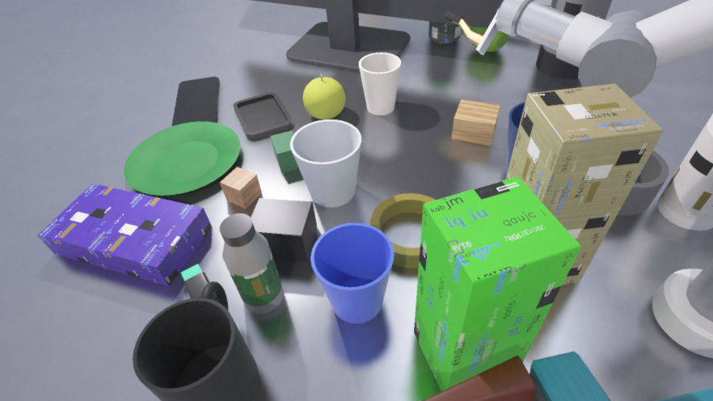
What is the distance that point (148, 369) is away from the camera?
14.16 inches

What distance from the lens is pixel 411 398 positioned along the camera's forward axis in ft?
1.295

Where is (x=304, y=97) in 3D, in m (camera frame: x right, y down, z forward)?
(-0.082, -0.163, 0.681)

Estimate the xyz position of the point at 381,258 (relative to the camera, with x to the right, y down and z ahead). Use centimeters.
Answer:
(2.5, 5.9, 44.2)

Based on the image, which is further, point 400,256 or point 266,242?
point 400,256

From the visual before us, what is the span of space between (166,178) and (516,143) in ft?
1.573

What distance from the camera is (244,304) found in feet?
1.534

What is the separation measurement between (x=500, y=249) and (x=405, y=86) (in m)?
0.546

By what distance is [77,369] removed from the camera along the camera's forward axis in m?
0.434

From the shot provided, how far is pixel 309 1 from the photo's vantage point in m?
0.838

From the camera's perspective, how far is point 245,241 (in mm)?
393

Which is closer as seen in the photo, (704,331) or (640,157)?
(640,157)

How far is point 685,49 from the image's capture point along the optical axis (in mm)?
493

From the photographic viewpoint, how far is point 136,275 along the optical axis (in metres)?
0.504

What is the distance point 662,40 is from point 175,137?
0.673m

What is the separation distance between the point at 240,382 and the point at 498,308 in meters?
0.227

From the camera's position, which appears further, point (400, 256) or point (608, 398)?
point (400, 256)
